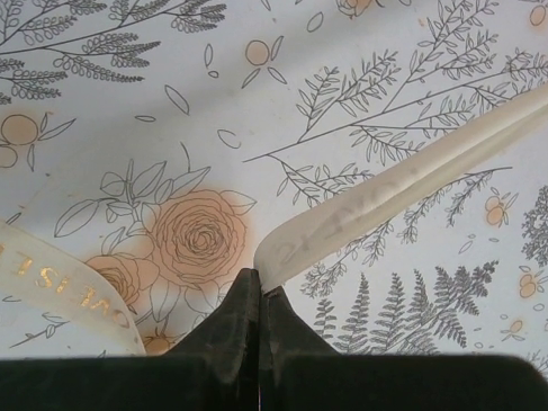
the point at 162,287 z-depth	18.4 cm.
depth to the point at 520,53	20.8 cm.
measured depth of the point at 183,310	19.0 cm.
